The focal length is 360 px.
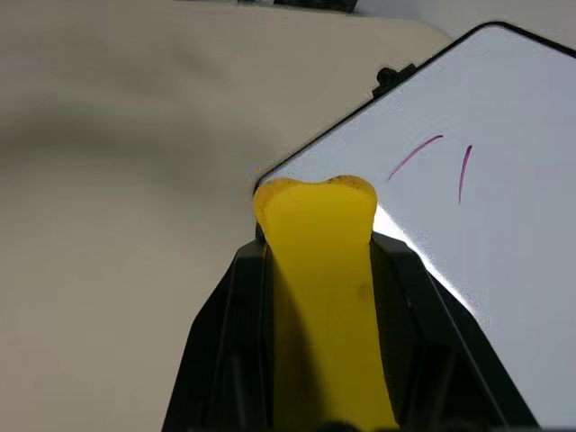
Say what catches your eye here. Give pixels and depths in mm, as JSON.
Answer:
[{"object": "eraser", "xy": [319, 261], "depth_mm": 88}]

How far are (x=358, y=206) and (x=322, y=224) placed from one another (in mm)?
11

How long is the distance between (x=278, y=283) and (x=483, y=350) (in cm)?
4.5

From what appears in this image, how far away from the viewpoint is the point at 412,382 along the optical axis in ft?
0.215

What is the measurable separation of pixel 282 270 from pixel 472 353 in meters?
0.044

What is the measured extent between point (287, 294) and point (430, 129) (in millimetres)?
160

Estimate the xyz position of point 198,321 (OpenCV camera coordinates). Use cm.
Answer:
(-1.6, 2.0, 6.7)

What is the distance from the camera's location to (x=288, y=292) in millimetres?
86

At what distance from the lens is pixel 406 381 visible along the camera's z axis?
6.7 centimetres

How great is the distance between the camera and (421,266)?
77mm

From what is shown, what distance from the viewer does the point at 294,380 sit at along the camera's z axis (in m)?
0.078

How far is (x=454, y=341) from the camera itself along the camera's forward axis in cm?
6.1

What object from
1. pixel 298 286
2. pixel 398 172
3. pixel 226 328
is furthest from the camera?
pixel 398 172

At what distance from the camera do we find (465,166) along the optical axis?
0.603ft

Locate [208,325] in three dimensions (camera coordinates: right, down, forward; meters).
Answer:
(-0.014, 0.020, 0.066)

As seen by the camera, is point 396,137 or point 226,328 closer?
point 226,328

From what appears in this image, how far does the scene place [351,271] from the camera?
0.088 metres

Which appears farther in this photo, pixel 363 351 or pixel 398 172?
pixel 398 172
